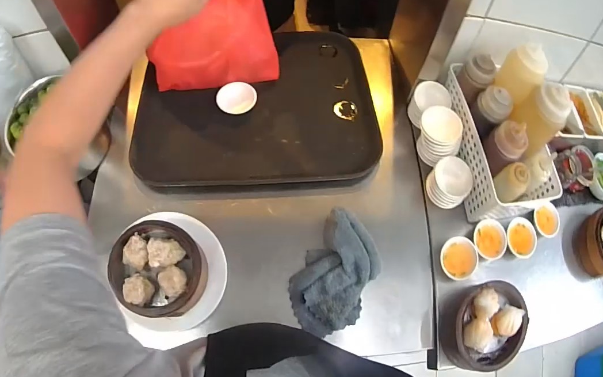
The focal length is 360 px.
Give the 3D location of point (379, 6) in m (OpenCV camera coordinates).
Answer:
(0.455, -0.963, 1.708)

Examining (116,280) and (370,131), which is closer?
(116,280)

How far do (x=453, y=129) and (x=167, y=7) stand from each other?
0.475m

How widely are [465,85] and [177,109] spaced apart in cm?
53.0

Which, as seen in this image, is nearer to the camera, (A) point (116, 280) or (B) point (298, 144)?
(A) point (116, 280)

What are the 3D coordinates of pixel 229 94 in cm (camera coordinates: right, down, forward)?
(-13.2, -17.4, 63.1)

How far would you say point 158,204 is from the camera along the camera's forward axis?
557mm

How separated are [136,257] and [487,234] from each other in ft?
1.880

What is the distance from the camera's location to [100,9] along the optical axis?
60.4 centimetres

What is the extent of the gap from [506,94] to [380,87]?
0.862 ft

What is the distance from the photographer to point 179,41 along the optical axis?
1.772 feet

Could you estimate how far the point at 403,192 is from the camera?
615 millimetres

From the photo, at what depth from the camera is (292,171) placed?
1.955ft

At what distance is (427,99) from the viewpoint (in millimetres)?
606

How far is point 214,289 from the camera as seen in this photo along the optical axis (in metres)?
0.511

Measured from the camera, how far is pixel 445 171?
22.18 inches

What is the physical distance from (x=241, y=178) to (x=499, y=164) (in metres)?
0.429

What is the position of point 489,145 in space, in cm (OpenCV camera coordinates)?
(30.5, -6.0, 50.9)

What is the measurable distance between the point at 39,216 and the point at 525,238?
703 mm

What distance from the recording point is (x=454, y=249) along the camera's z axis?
0.551m
